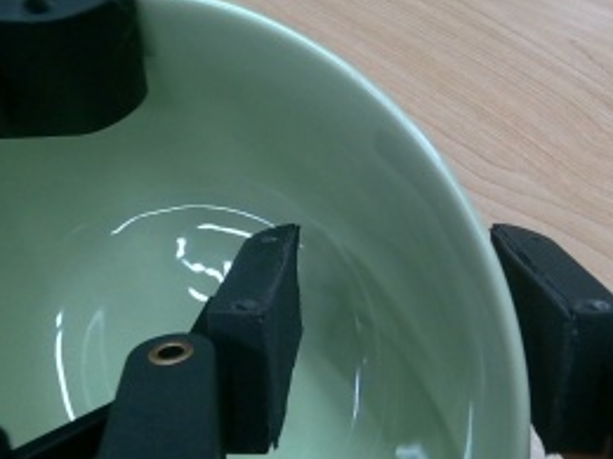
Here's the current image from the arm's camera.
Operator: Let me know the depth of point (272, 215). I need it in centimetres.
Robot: 13.3 cm
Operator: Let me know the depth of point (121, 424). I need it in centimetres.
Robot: 5.6 cm
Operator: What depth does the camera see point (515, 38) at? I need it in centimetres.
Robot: 27.3 cm
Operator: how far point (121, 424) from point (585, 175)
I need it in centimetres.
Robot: 22.0 cm
